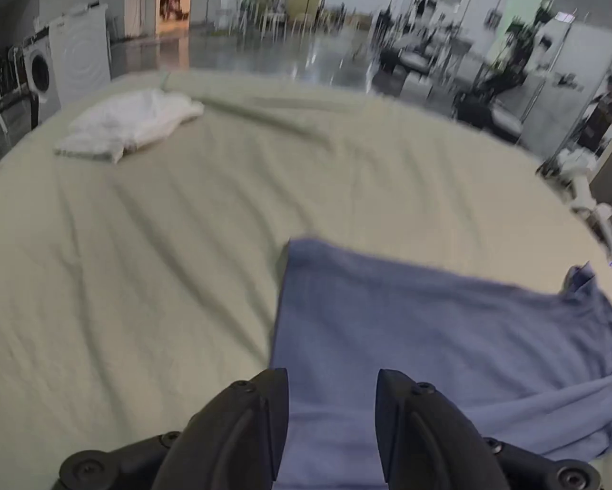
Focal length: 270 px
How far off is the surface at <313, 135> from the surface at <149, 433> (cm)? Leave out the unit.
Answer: 50.0
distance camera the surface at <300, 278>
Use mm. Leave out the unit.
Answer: 269
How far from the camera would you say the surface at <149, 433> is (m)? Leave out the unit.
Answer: 0.158
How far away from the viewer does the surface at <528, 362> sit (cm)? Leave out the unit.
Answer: 22.8
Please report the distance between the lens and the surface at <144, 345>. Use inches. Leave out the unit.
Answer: 8.1
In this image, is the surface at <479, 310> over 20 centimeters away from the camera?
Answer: Yes
